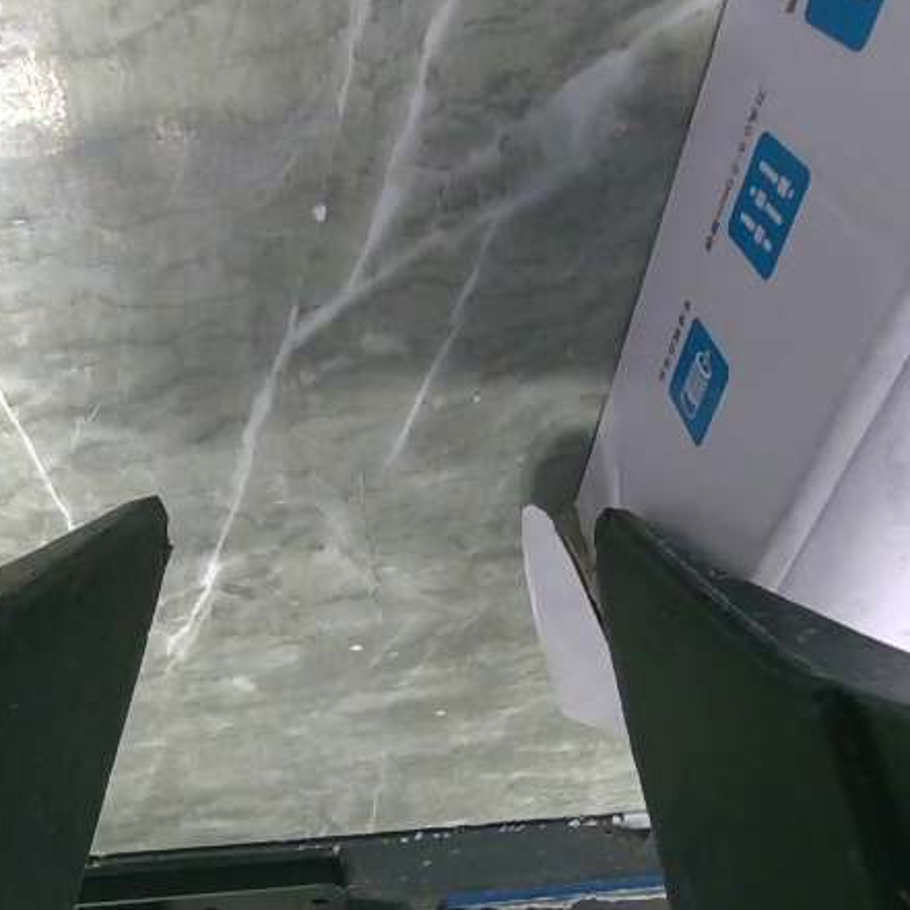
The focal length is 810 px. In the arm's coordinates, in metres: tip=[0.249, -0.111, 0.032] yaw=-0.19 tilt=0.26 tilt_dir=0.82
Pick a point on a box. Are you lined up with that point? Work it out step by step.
Box: at (849, 360)
Going straight down, the gripper lands at: (368, 433)
Offset right in the picture ≈ 0.054 m
Offset up in the picture ≈ 0.054 m
Picture right, in the arm's axes = (cos(yaw), sin(yaw)) = (cos(-0.19), sin(-0.19)) = (0.982, -0.189)
Picture up, in the arm's axes = (-sin(yaw), cos(yaw)) = (0.189, 0.982)
Move = offset right × picture right + offset up × picture up = 0.054 × (0.982, -0.189) + 0.054 × (0.189, 0.982) = (0.063, 0.043) m
Goal = tip + move = (0.249, -0.111) + (0.063, 0.043) = (0.312, -0.068) m
Distance to move = √(0.063² + 0.043²) = 0.076 m
Lined up (within 0.02 m)? 0.076 ≥ 0.02, so no
